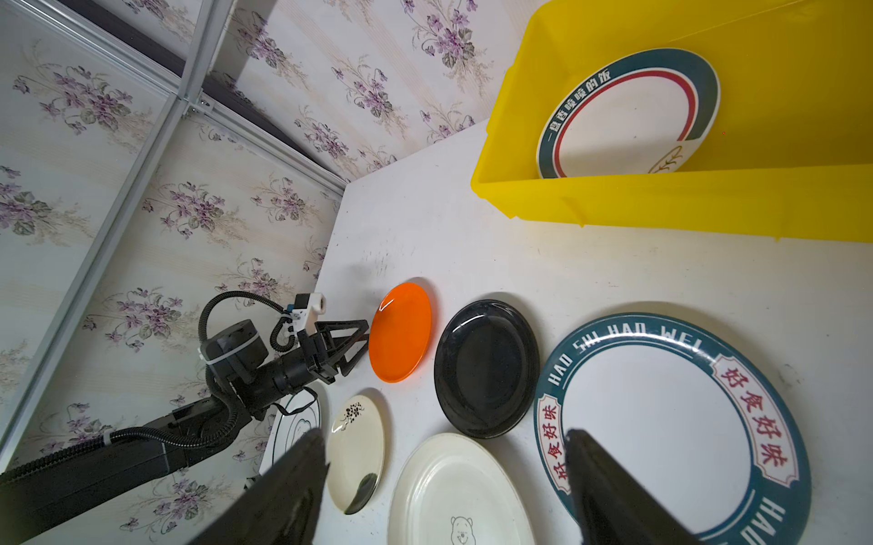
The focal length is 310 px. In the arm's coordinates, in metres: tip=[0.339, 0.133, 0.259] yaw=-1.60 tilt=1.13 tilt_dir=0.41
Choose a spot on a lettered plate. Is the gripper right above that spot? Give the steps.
Lettered plate: pixel (634, 118)
Going straight down, the gripper lands at: (633, 442)
Error right in the image ≈ 0.083 m
Error up in the image ≈ 0.297 m
Image right, in the arm's axes = (cos(yaw), sin(yaw)) = (cos(-1.60), sin(-1.60)) = (-0.029, -1.000)
Image up, in the arm's axes = (-sin(yaw), cos(yaw)) = (1.000, -0.029)
Move = error right × image right + error up × image up = 0.083 × (-0.029, -1.000) + 0.297 × (1.000, -0.029) = (0.295, -0.092) m
Goal = tip + move = (0.339, 0.133) + (0.295, -0.092) = (0.634, 0.041) m
Distance to move = √(0.295² + (-0.092)²) = 0.309 m
Lined up (within 0.02 m)? 0.309 ≥ 0.02, so no
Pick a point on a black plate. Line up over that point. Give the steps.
Black plate: pixel (486, 366)
Going straight down, the gripper lands at: (633, 442)
Error right in the image ≈ -0.140 m
Error up in the image ≈ 0.079 m
Image right, in the arm's axes = (cos(yaw), sin(yaw)) = (cos(-1.60), sin(-1.60)) = (-0.029, -1.000)
Image up, in the arm's axes = (-sin(yaw), cos(yaw)) = (1.000, -0.029)
Move = error right × image right + error up × image up = -0.140 × (-0.029, -1.000) + 0.079 × (1.000, -0.029) = (0.083, 0.138) m
Goal = tip + move = (0.339, 0.133) + (0.083, 0.138) = (0.422, 0.271) m
Distance to move = √(0.083² + 0.138²) = 0.161 m
Already lined up (within 0.02 m)? 0.161 ≥ 0.02, so no
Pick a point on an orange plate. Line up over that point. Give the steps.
Orange plate: pixel (401, 320)
Going straight down, the gripper lands at: (633, 442)
Error right in the image ≈ -0.302 m
Error up in the image ≈ 0.170 m
Image right, in the arm's axes = (cos(yaw), sin(yaw)) = (cos(-1.60), sin(-1.60)) = (-0.029, -1.000)
Image up, in the arm's axes = (-sin(yaw), cos(yaw)) = (1.000, -0.029)
Move = error right × image right + error up × image up = -0.302 × (-0.029, -1.000) + 0.170 × (1.000, -0.029) = (0.179, 0.297) m
Goal = tip + move = (0.339, 0.133) + (0.179, 0.297) = (0.518, 0.430) m
Distance to move = √(0.179² + 0.297²) = 0.347 m
Already lined up (within 0.02 m)? 0.347 ≥ 0.02, so no
